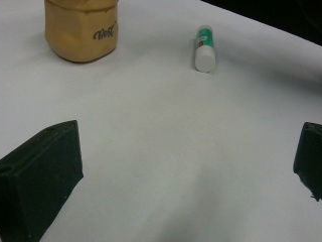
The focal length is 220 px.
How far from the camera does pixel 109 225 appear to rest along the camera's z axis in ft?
0.463

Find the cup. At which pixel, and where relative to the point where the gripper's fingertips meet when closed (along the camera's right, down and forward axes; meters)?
(81, 30), offset (-0.096, -0.102, 0.117)

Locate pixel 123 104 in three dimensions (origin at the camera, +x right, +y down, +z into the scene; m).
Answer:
(-0.038, -0.017, 0.222)

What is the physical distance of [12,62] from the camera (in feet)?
0.793

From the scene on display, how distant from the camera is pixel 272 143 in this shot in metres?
0.215

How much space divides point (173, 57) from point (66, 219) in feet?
0.768

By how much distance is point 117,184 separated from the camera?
6.34 inches

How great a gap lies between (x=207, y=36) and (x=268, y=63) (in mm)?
109

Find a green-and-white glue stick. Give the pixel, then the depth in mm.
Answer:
(204, 47), 282 mm

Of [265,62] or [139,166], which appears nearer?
[139,166]

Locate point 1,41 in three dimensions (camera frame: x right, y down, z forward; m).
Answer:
(-0.190, -0.094, 0.264)

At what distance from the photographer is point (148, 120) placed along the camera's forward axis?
21.2cm

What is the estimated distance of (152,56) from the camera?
0.969 feet

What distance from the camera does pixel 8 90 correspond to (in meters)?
0.211

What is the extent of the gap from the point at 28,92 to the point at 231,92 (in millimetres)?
221

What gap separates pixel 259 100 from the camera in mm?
263

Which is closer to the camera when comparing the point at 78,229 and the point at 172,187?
the point at 78,229

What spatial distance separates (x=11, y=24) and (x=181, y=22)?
0.847 ft

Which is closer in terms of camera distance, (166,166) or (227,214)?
(227,214)
